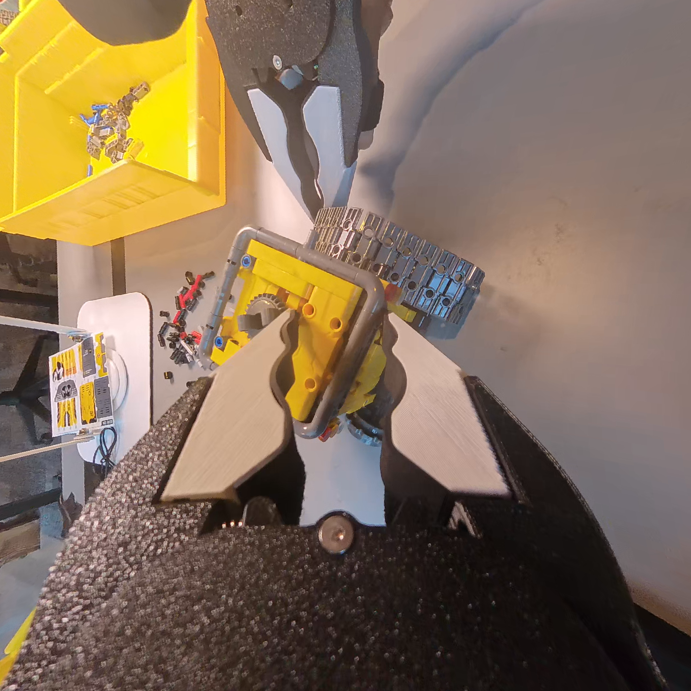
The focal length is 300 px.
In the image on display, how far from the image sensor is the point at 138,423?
1.224ft

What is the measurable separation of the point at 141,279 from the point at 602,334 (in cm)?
47.4

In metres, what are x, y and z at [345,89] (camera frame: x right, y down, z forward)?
(0.000, -0.133, 0.155)

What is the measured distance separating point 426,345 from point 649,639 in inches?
8.37

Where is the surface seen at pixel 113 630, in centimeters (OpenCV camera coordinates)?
(-3.2, 4.0, 4.1)

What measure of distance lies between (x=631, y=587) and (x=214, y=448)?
0.842 ft

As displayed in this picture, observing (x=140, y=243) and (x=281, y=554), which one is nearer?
(x=281, y=554)

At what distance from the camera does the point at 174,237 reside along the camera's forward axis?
0.36 m

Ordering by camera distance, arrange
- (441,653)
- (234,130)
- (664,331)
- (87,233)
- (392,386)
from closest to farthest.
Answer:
(441,653)
(392,386)
(664,331)
(234,130)
(87,233)

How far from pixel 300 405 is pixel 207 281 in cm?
25.1

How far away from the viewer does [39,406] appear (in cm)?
161.8

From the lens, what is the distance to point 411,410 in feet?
0.27

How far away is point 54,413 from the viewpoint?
0.47m

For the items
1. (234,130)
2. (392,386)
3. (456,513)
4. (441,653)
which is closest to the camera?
(441,653)

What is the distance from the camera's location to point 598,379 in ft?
0.61

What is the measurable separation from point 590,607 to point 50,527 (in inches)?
106.79

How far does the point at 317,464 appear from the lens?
269mm

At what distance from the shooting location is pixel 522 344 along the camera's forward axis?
0.20m

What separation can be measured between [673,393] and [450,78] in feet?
0.86

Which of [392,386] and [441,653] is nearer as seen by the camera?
[441,653]

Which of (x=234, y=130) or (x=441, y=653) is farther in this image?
(x=234, y=130)

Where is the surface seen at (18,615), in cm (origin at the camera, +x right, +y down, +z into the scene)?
(-213.9, 177.0, 194.5)

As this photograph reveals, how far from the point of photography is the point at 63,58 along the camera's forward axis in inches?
13.76
